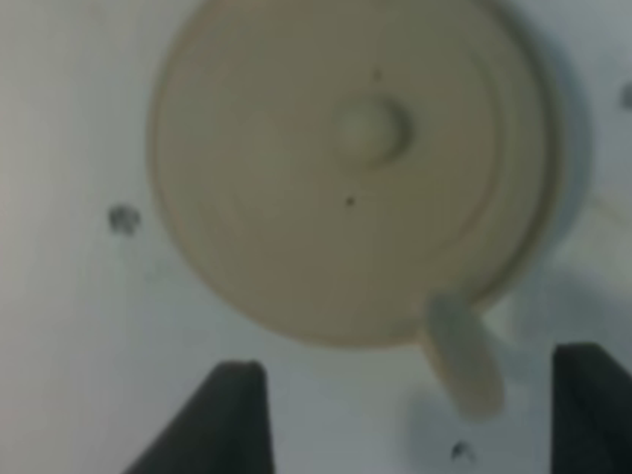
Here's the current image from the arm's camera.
What distance lies between the handle at pixel column 458, row 350 and the tips of the gripper? Around 12.4 cm
